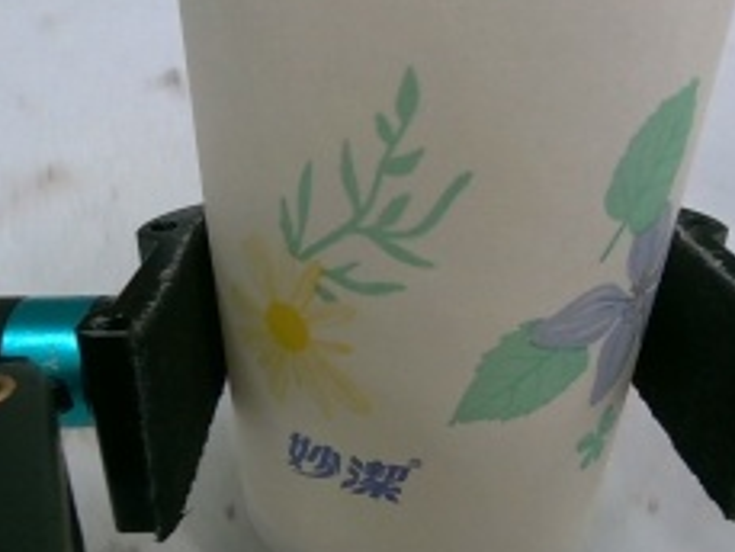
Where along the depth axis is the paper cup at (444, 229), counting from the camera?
6.3 cm.

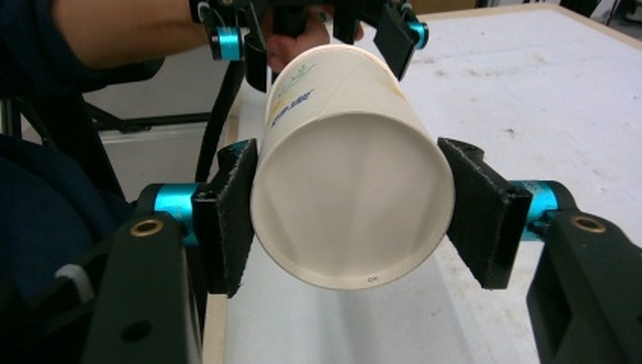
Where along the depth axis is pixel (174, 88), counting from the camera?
160.5 cm.

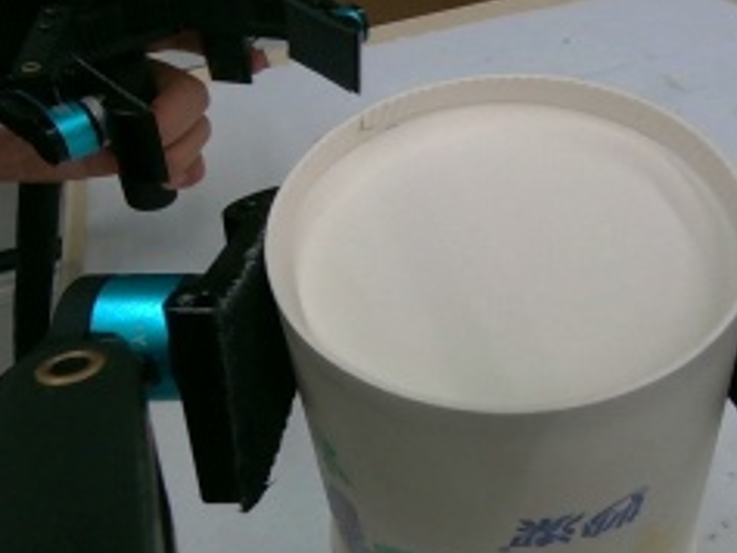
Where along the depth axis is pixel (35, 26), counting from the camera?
22.4 cm.

